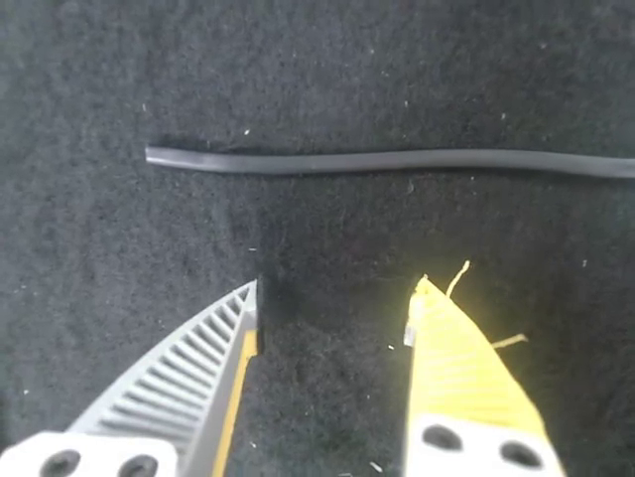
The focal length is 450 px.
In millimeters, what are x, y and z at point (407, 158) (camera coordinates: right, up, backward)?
(27, 20, -121)

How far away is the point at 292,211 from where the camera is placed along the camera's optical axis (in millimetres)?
123

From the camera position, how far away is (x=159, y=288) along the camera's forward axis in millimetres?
127

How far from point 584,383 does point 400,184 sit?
0.082 meters

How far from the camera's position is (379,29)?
0.115 metres

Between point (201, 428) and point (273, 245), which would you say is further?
point (273, 245)

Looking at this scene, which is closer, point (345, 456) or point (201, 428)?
point (201, 428)

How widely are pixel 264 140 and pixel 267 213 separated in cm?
1.9

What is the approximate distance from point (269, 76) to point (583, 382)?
12.6 centimetres

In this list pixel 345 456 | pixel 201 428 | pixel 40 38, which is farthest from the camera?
pixel 345 456

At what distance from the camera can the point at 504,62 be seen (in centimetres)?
11.7

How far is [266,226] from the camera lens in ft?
0.406

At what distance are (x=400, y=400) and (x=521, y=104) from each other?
9.0 cm

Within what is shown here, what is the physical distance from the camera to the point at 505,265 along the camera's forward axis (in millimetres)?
127

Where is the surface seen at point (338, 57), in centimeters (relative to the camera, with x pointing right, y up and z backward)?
(0.8, 4.5, -11.6)

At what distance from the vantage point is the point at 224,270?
126 mm

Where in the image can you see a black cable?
(397, 162)

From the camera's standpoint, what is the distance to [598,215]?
12.5 centimetres
